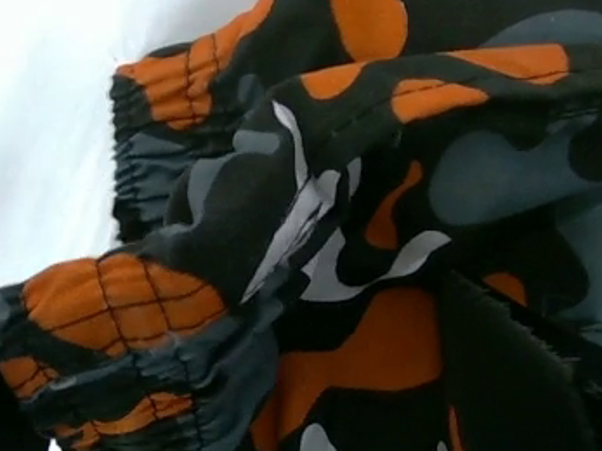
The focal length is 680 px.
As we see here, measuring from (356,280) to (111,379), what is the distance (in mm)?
57

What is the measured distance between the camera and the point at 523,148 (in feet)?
0.458

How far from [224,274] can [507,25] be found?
0.082 meters

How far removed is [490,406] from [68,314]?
7.3cm

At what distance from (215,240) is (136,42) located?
0.285ft

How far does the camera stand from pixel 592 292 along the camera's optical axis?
14.2 centimetres

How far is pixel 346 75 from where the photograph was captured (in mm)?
133

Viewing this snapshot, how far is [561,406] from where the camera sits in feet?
0.307

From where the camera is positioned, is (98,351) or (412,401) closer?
(98,351)

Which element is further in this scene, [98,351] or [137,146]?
[137,146]

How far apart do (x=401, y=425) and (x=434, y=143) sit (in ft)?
0.192

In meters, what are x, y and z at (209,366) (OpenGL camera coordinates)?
(-0.016, -0.024, -0.117)

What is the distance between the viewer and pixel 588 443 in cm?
8.5

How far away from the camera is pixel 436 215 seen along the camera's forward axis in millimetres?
141

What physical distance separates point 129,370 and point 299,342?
0.147 feet

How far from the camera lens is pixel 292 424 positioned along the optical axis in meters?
0.145

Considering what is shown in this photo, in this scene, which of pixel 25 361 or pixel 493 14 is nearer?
pixel 25 361

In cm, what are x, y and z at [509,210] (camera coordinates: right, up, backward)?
(4.2, 0.3, -14.2)

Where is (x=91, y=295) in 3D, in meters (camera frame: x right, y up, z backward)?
(-0.034, -0.011, -0.109)

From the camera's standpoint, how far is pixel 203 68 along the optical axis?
6.16 inches

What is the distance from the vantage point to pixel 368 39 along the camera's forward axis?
0.509 ft
